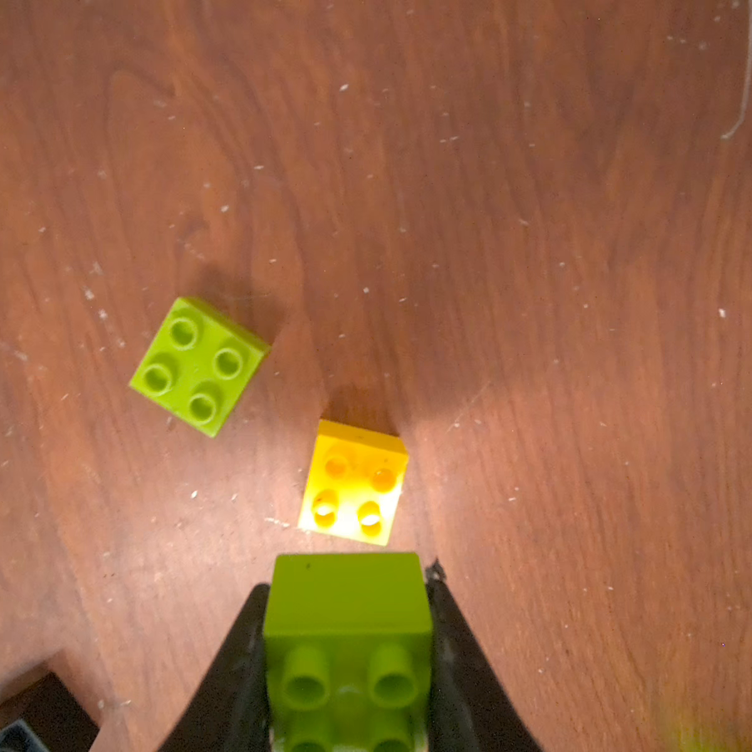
Toward the yellow brick at pixel (359,460): must the lime-green brick at pixel (205,356) shift left or right in the frame?
Right.
Based on the photo, is the lime-green brick at pixel (205,356) narrow enough to grip with fingers that open to 0.5 in? Answer yes or no.
No.
